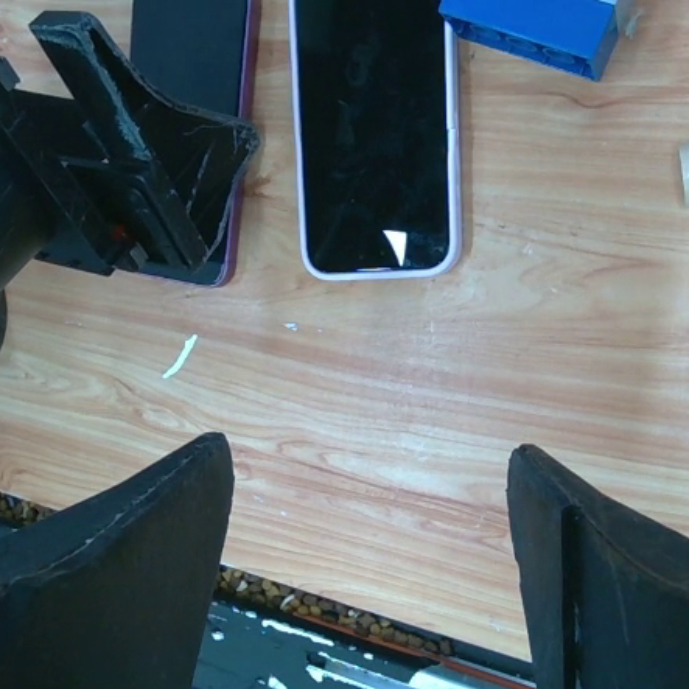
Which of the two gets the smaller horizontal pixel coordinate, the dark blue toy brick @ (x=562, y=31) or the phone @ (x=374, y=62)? the phone
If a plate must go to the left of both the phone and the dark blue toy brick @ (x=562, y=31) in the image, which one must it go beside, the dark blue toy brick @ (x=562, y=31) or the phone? the phone
